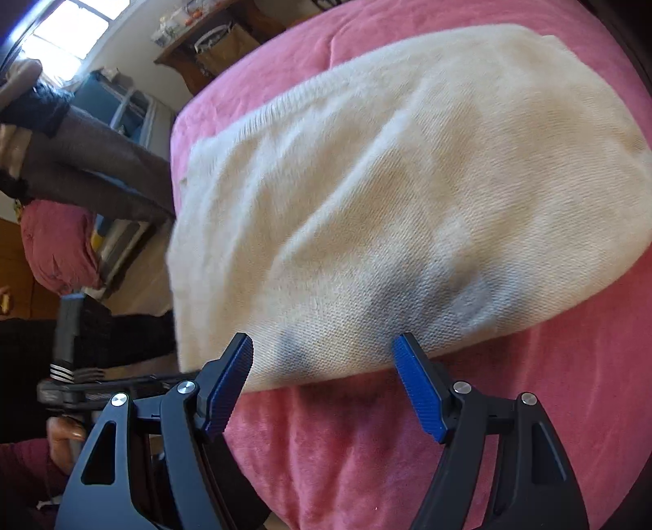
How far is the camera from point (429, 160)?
4.34 inches

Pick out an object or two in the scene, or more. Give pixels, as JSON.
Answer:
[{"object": "pink bed", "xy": [598, 401]}]

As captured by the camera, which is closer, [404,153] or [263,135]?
[404,153]

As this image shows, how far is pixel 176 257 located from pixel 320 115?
185 mm

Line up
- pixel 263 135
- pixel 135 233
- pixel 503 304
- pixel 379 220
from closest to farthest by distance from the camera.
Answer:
pixel 503 304
pixel 379 220
pixel 263 135
pixel 135 233

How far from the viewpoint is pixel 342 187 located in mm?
134

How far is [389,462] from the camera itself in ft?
0.38

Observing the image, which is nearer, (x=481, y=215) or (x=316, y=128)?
(x=481, y=215)

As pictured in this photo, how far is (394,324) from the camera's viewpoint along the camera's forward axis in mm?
119

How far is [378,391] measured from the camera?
0.435ft

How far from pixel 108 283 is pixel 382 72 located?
1.78 meters

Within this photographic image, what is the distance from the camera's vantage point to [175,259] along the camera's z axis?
0.716 feet

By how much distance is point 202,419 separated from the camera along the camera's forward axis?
2.42 inches

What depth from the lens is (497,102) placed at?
93 mm

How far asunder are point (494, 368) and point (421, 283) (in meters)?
0.07

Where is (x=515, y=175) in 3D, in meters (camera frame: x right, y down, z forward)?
(0.099, -0.048, 0.092)

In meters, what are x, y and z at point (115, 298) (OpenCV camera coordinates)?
(-1.435, 0.205, 1.291)

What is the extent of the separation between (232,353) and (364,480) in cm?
12.5
